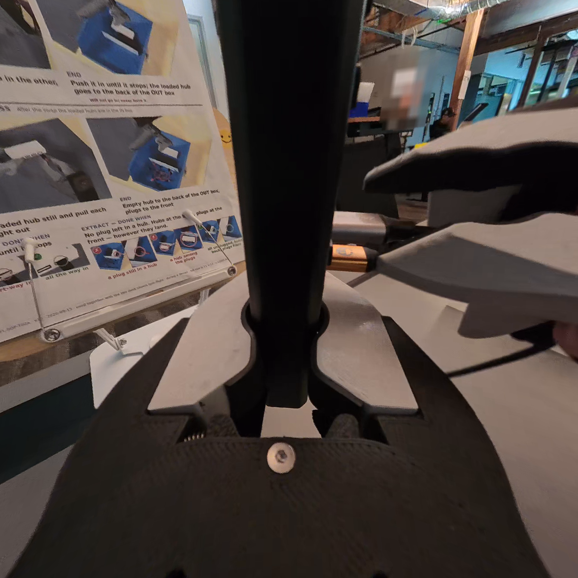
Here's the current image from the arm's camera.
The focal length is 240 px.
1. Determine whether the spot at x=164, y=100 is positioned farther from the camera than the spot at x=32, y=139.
Yes
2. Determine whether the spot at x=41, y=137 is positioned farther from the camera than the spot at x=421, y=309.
No
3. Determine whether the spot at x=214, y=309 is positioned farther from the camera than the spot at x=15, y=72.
No
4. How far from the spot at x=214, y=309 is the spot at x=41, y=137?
29 cm
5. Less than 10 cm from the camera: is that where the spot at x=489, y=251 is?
Yes
